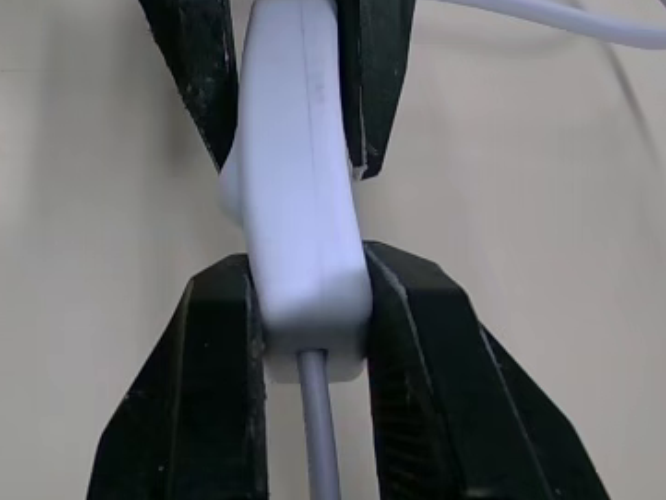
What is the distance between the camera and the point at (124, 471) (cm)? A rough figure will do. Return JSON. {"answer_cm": 6}
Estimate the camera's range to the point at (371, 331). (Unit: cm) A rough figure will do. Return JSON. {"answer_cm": 9}
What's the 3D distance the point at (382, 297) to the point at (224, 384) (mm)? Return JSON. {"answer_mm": 22}
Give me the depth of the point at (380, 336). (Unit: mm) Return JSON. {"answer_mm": 82}
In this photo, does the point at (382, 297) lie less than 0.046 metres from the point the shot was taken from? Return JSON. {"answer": false}
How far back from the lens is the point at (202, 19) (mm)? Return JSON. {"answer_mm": 109}
